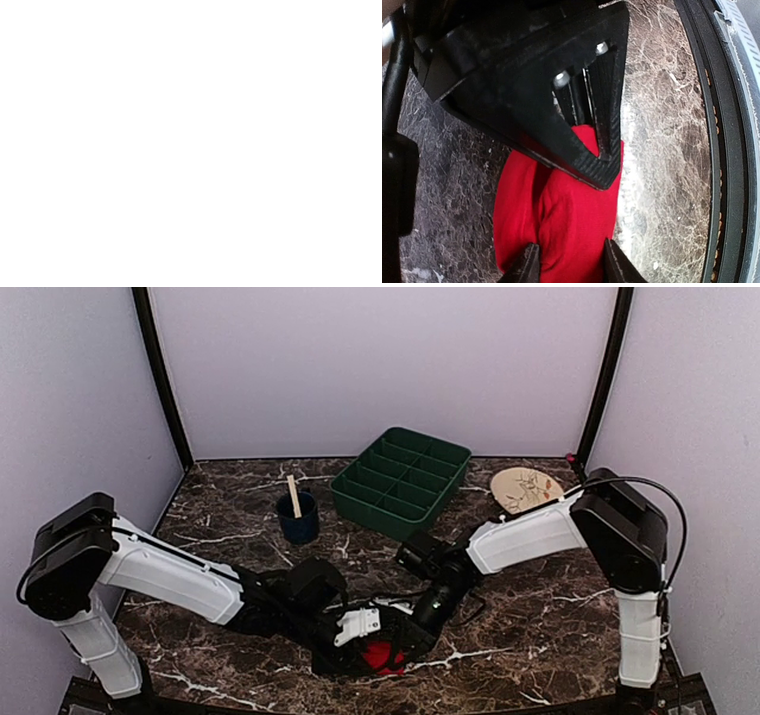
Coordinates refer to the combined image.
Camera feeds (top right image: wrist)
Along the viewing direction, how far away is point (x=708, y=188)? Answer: In this image, the depth of point (x=708, y=188) is roughly 11.5 cm.
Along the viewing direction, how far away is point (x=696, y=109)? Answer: In this image, the depth of point (x=696, y=109) is roughly 12.9 cm.
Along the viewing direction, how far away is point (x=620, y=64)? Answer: In this image, the depth of point (x=620, y=64) is roughly 6.8 cm.
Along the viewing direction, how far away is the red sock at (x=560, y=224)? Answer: In this image, the depth of the red sock at (x=560, y=224) is roughly 8.1 cm.
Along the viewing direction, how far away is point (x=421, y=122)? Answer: In this image, the depth of point (x=421, y=122) is roughly 11.9 cm.
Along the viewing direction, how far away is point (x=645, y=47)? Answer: In this image, the depth of point (x=645, y=47) is roughly 14.0 cm.
